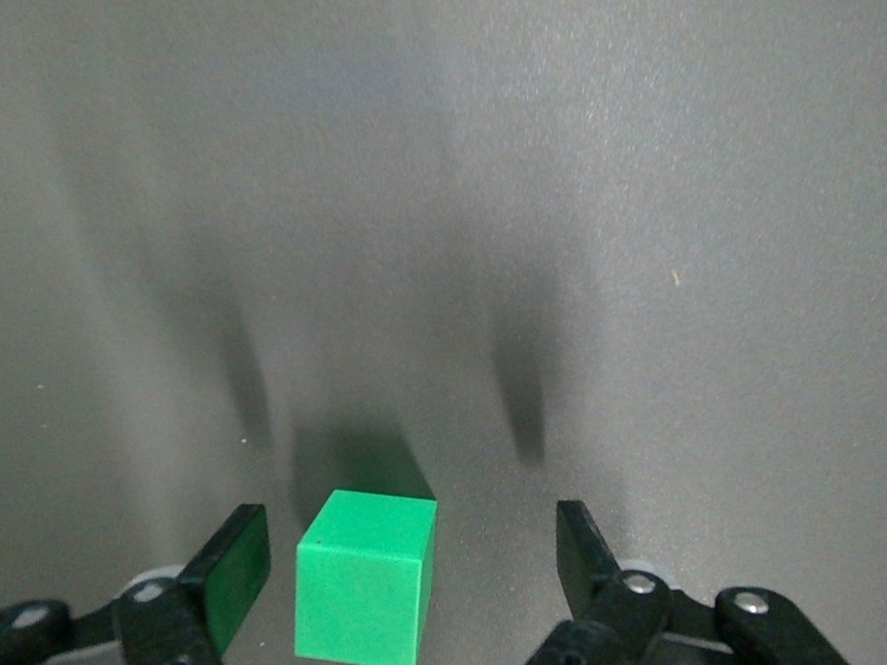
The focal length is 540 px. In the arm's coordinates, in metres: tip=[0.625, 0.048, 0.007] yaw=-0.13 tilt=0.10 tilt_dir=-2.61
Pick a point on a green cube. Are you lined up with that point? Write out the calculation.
Green cube: pixel (365, 577)
Spot straight below the gripper: (414, 541)
Gap right in the picture ≈ -0.010 m
Gap up in the picture ≈ 0.001 m
Picture right, in the arm's axes = (cos(yaw), sin(yaw)) = (cos(-0.13), sin(-0.13)) = (0.992, -0.130)
Picture up, in the arm's axes = (-sin(yaw), cos(yaw)) = (0.130, 0.992)
Move = gap right * picture right + gap up * picture up = -0.010 * (0.992, -0.130) + 0.001 * (0.130, 0.992) = (-0.010, 0.002) m
New position = tip + move = (0.625, 0.048) + (-0.010, 0.002) = (0.615, 0.050) m
Distance to move = sqrt((-0.010)^2 + 0.002^2) = 0.010 m
Lined up (within 0.02 m)? 0.010 < 0.02, so yes
